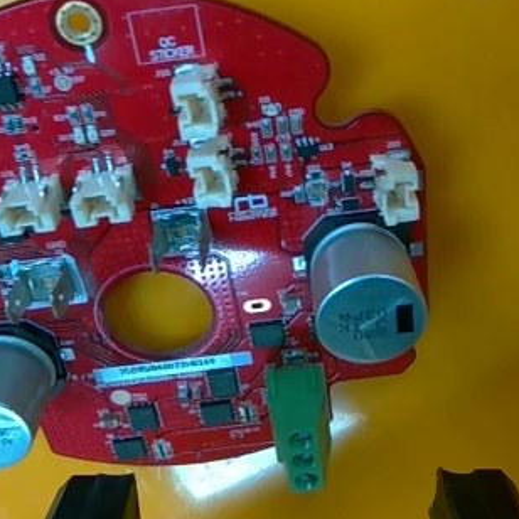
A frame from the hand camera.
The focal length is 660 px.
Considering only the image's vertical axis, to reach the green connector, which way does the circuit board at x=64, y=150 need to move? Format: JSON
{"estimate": "down"}
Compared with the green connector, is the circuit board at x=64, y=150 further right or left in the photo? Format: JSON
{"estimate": "left"}
